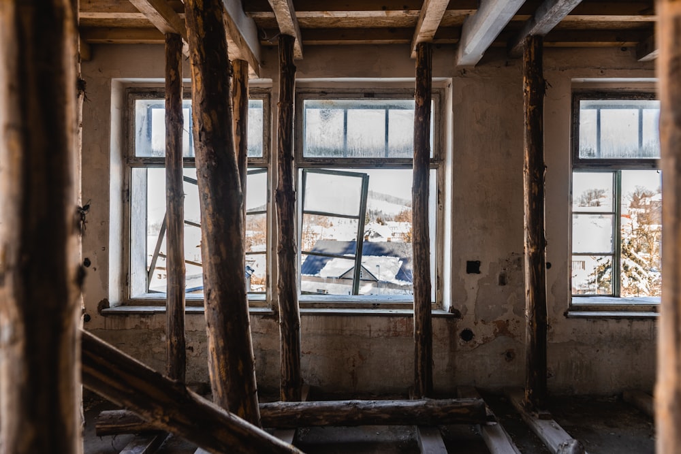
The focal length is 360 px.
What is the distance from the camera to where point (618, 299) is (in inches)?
143

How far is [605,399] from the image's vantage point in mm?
3365

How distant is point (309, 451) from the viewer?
2.66 m

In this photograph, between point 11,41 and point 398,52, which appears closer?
point 11,41

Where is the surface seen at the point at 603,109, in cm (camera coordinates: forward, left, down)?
(362, -265, -118)

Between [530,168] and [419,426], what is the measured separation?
223 centimetres

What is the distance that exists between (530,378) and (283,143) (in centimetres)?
282

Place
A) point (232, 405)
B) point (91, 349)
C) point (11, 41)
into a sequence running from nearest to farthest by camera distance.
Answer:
point (11, 41)
point (91, 349)
point (232, 405)

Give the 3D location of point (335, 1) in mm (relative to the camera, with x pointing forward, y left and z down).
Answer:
(2902, 41, -1828)

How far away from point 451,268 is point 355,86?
2.02 meters

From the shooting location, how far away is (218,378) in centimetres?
155

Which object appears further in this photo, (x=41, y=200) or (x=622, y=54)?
(x=622, y=54)

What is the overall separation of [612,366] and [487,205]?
192cm

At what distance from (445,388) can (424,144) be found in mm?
2283

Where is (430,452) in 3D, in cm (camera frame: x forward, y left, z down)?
(245, -61, 154)

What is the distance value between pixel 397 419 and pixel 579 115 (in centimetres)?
336

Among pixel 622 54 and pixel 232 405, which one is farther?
pixel 622 54

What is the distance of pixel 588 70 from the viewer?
3.42 metres

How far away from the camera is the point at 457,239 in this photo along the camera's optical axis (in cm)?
341

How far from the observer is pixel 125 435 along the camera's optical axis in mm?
2807

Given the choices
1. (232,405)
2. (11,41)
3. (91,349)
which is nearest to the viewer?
(11,41)

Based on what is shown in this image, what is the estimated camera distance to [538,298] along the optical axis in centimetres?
295

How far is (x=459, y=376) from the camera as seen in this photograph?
3.41m
